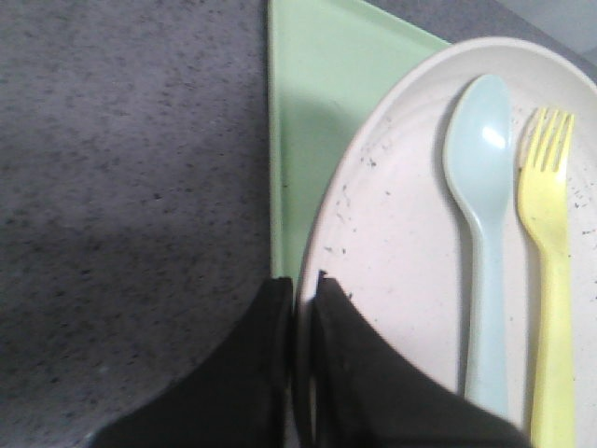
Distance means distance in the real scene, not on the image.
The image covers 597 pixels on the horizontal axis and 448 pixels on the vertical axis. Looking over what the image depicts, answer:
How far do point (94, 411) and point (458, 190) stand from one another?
0.171 m

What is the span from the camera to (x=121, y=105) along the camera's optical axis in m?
0.230

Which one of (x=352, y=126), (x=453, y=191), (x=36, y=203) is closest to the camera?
(x=453, y=191)

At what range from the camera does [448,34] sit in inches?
17.18

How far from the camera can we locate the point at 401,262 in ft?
0.508

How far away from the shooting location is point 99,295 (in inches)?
7.97

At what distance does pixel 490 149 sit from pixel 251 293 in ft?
0.460

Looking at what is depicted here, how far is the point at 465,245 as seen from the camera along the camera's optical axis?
17.5 centimetres

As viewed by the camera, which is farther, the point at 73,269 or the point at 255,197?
the point at 255,197

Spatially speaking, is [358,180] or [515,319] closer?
[358,180]

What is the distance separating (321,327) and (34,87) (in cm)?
18.5

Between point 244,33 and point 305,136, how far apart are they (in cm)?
7.5

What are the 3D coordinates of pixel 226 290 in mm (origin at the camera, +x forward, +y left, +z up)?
(239, 38, -46)

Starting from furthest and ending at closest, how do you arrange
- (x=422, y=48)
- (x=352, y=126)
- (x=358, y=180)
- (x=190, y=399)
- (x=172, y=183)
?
(x=422, y=48) > (x=352, y=126) > (x=172, y=183) > (x=358, y=180) > (x=190, y=399)

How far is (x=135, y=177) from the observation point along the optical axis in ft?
0.739

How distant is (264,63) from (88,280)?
0.553ft

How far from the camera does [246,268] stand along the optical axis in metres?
0.249

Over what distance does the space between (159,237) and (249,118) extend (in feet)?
0.306

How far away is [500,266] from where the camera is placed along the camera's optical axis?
176 millimetres

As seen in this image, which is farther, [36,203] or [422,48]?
[422,48]

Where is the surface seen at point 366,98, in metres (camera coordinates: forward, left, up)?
(0.344, -0.050, 0.079)

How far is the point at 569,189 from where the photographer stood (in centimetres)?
20.1

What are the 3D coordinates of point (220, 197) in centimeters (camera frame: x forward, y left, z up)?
(25.0, 4.3, 0.3)
